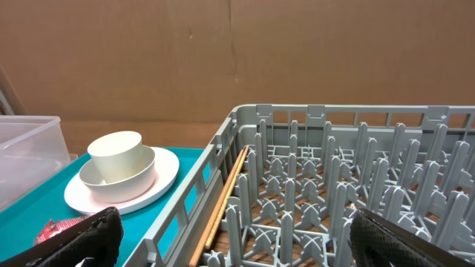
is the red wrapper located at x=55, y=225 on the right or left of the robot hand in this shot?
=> Left
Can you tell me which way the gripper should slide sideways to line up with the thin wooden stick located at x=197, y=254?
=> Left
